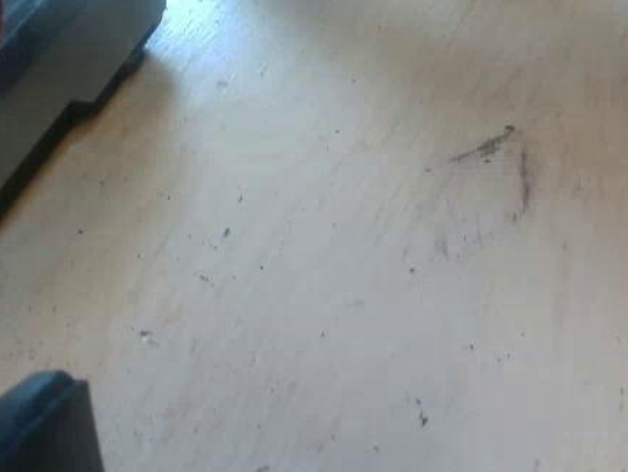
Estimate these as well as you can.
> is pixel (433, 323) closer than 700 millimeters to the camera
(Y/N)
Y
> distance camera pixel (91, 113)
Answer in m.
It's about 0.379 meters away.
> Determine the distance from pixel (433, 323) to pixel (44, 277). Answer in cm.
It's about 14.3 centimeters.
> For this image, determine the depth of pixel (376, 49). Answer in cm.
The camera is 41.4 centimeters from pixel (376, 49).
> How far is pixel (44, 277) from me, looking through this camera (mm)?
Depth: 326 millimeters.
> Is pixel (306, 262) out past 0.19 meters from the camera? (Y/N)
Y
